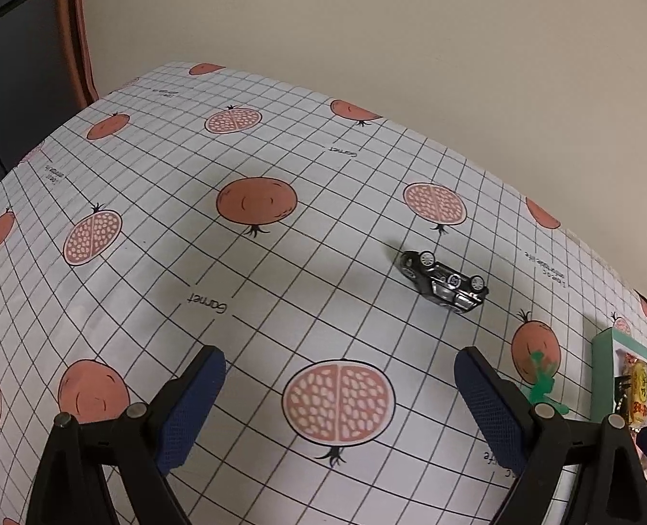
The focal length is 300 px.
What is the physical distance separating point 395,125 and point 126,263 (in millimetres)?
346

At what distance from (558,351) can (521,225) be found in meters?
0.16

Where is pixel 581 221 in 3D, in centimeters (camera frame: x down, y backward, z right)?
(-6.1, -29.6, 36.6)

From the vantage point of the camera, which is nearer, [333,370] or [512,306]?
[333,370]

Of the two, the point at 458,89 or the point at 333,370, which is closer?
the point at 333,370

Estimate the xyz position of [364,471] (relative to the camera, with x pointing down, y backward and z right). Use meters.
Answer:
(0.130, -0.150, 0.024)

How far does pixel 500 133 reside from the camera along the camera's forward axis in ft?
1.02

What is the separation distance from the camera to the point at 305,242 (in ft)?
0.78

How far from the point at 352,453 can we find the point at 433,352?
0.09 m

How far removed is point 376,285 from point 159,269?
0.562 feet

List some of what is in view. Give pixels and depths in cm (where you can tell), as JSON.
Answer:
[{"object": "teal-rimmed white tray", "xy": [605, 370]}, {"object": "small black toy car", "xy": [444, 280], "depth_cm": 19.9}]

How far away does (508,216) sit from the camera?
294mm

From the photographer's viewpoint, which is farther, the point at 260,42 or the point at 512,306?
the point at 260,42

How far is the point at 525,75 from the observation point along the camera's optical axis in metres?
0.25

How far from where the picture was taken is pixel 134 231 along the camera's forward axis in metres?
0.22

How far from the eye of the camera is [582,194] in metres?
0.29

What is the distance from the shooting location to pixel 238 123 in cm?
32.0

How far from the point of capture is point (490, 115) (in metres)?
0.31
